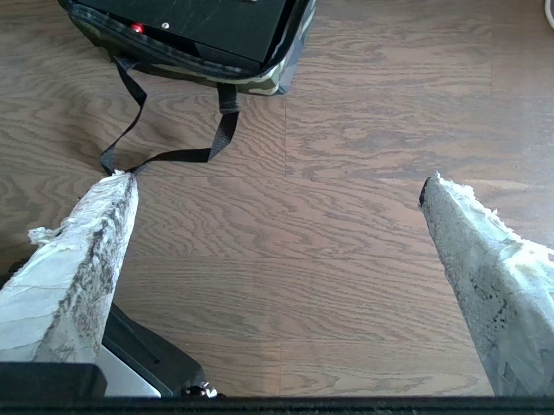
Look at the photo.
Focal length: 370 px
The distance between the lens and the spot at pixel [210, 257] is 59.0 cm.
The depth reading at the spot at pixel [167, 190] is 58.9 cm.
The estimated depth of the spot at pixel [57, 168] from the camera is 58.3 cm.
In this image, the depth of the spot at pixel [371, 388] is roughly 59.4 cm.
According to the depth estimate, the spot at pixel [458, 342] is 60.4 cm from the camera.
